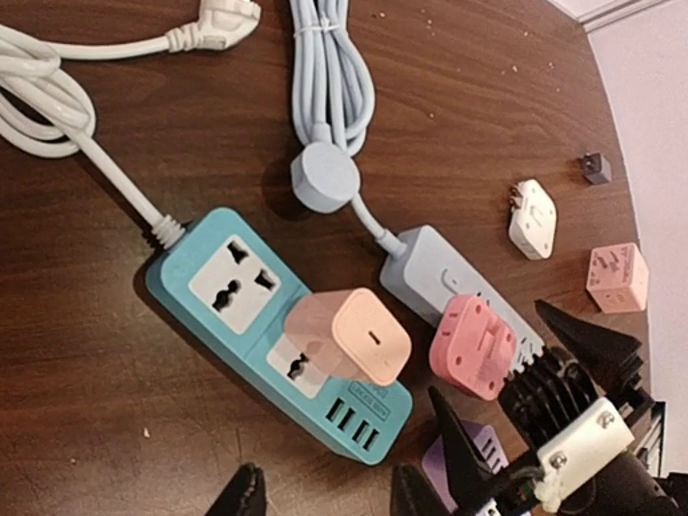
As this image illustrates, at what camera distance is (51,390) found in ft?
0.548

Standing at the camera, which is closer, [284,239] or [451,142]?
[284,239]

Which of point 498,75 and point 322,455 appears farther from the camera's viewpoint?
point 498,75

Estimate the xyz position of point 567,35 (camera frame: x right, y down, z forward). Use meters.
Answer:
(0.348, -0.341, 0.578)

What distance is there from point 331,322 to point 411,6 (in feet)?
1.009

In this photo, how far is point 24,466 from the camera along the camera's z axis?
15.3 centimetres

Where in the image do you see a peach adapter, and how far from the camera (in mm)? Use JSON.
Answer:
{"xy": [352, 335], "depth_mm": 180}

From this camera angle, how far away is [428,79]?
1.132ft

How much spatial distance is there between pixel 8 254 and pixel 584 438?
0.934 ft

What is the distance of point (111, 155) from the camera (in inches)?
7.73

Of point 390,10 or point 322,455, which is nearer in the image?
point 322,455

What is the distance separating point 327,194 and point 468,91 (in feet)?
0.749

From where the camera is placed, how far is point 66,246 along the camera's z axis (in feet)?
0.590

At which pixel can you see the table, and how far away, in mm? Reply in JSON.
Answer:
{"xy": [18, 387], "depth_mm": 158}

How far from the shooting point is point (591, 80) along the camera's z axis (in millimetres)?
602

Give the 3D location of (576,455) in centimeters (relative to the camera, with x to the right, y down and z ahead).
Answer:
(11.7, 9.8, 19.0)

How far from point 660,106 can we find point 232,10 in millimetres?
722

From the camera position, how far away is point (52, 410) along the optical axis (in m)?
0.166

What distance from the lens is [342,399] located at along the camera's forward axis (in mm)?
223

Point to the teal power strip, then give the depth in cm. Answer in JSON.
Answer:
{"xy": [226, 286], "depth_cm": 19.4}
